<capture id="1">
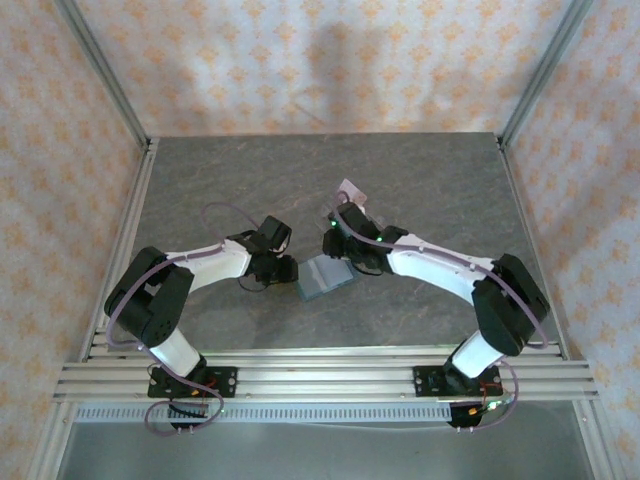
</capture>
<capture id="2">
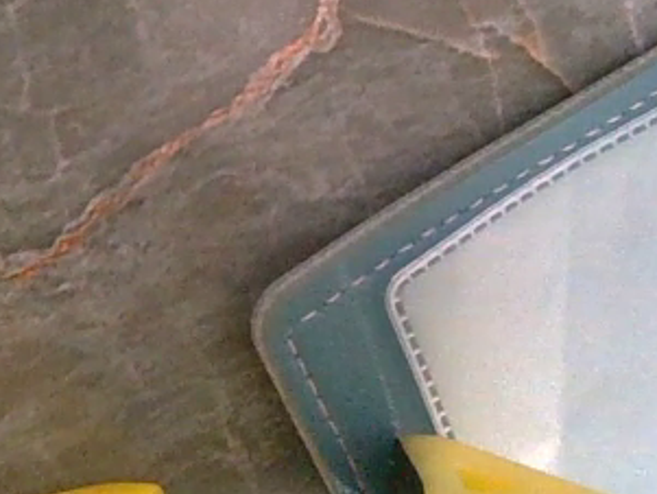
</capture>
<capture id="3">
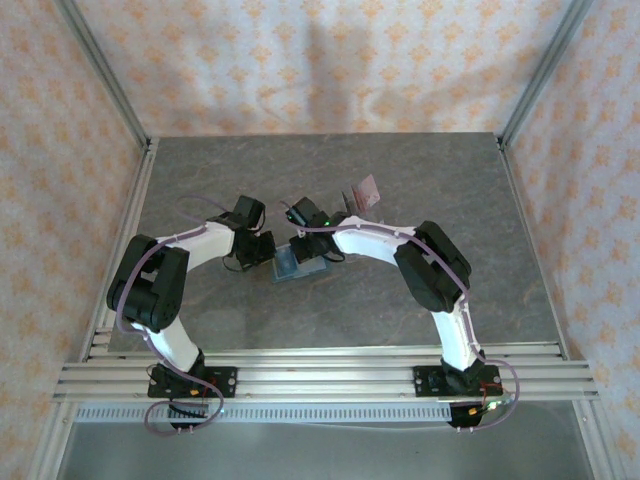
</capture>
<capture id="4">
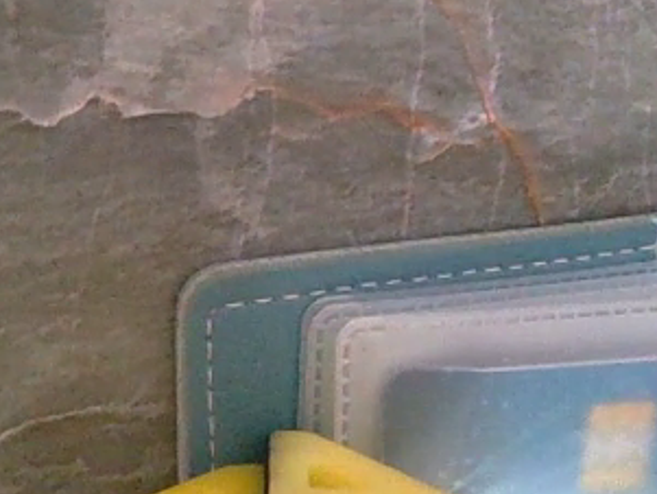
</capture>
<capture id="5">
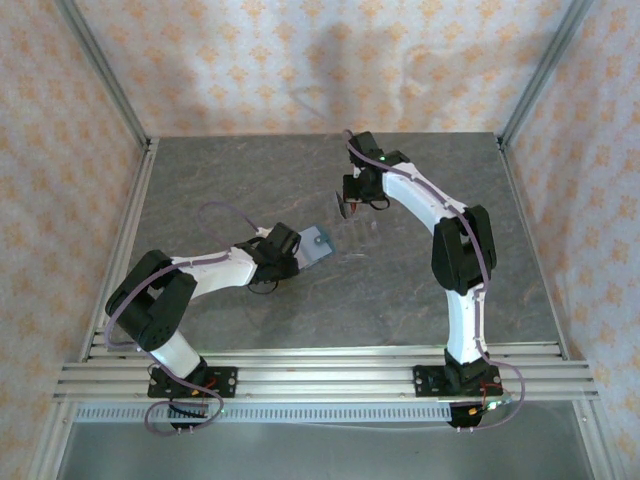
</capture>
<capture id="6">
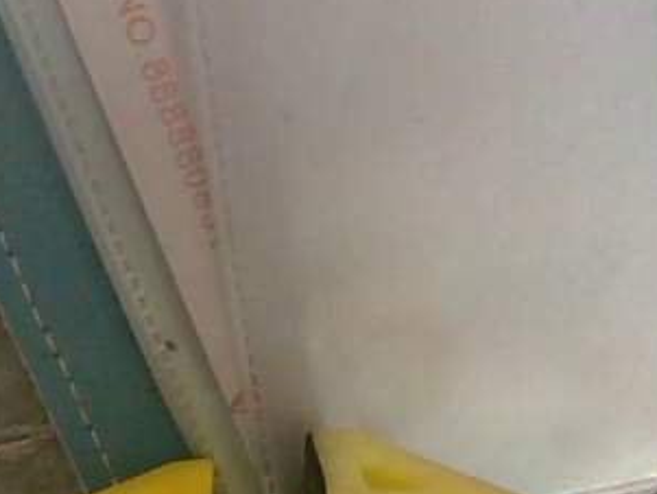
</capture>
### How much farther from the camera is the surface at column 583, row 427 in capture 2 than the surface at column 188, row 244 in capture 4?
0.020 m

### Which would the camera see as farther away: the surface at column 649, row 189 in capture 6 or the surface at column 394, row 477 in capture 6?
the surface at column 649, row 189 in capture 6

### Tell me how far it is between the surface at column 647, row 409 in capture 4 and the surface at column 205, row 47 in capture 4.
approximately 0.068 m

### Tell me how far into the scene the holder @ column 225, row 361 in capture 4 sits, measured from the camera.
approximately 0.093 m

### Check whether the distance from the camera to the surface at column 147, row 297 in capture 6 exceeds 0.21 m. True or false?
false

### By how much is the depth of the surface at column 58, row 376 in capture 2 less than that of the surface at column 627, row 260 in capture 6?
0.022 m

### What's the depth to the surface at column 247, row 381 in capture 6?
approximately 0.097 m

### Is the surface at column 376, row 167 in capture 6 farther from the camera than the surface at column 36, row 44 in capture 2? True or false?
true

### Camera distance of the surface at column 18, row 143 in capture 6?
approximately 0.086 m

